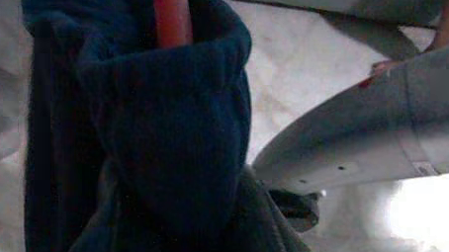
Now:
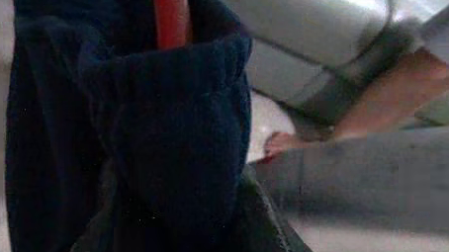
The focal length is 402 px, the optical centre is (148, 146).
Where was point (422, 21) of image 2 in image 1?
out of view
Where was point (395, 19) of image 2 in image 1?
out of view
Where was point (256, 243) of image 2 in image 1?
on the gripper
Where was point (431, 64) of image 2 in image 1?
out of view
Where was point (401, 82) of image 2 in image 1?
out of view
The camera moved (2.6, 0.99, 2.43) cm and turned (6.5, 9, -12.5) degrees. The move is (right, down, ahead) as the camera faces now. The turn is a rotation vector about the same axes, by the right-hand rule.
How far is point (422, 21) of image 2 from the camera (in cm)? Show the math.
Same point in image 1: out of view, so can't triangulate
Depth by eye ~ 109.9 cm
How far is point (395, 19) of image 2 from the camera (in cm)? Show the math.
Same point in image 1: out of view, so can't triangulate
Depth by eye ~ 106.3 cm
